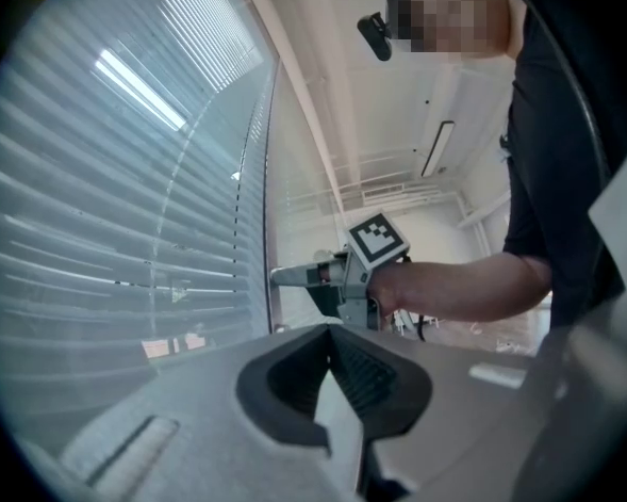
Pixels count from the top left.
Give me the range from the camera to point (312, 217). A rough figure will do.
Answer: 0.7 meters
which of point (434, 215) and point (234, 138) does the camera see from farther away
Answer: Point (434, 215)
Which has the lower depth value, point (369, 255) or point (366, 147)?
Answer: Point (369, 255)
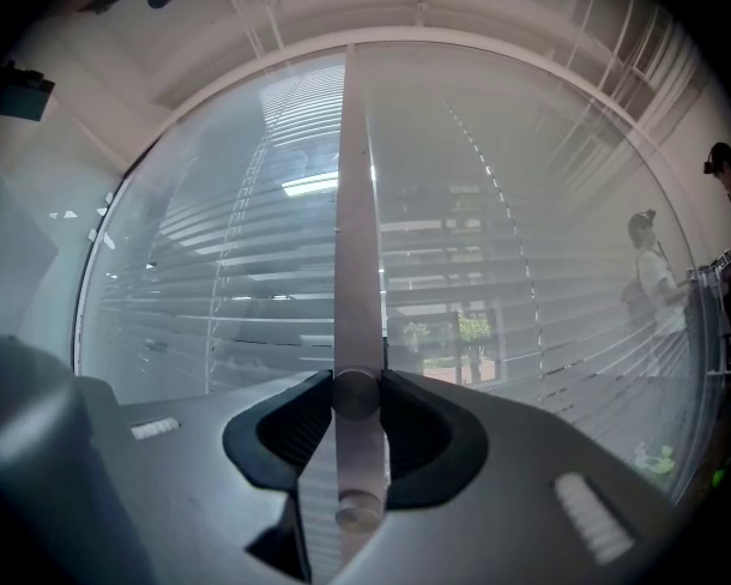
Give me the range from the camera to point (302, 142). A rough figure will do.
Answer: 0.2 meters
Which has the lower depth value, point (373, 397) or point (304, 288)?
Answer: Point (373, 397)
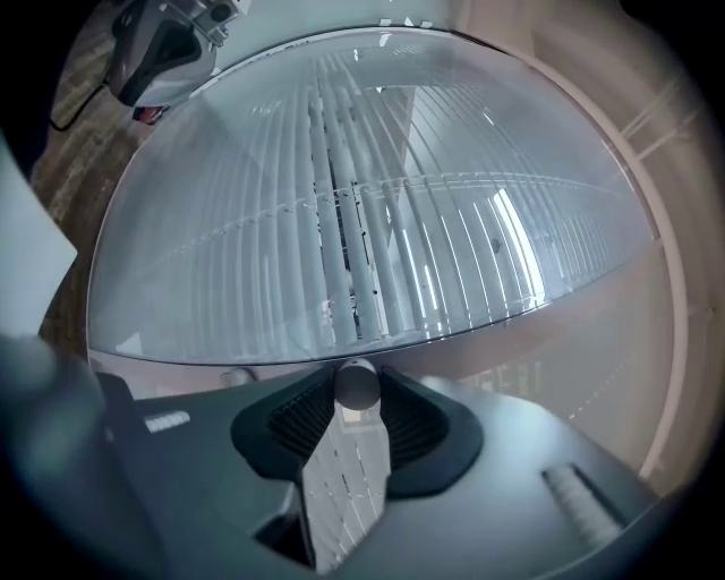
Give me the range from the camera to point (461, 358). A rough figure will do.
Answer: 0.1 meters
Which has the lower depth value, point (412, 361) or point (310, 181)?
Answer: Point (412, 361)
